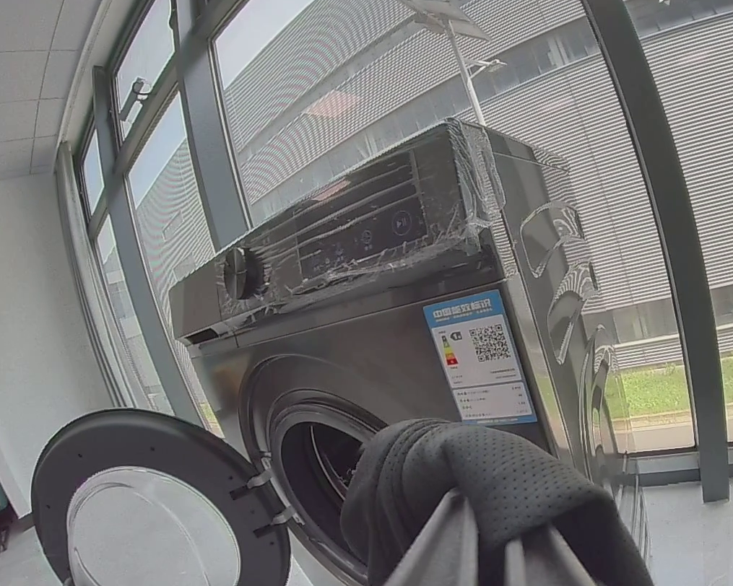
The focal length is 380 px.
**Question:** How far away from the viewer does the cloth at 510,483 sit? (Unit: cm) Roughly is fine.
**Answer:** 7

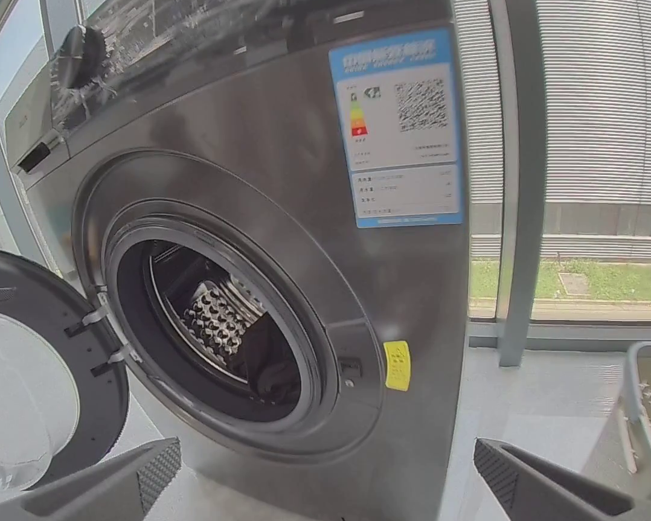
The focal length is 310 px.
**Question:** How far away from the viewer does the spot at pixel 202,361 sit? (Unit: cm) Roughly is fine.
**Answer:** 50

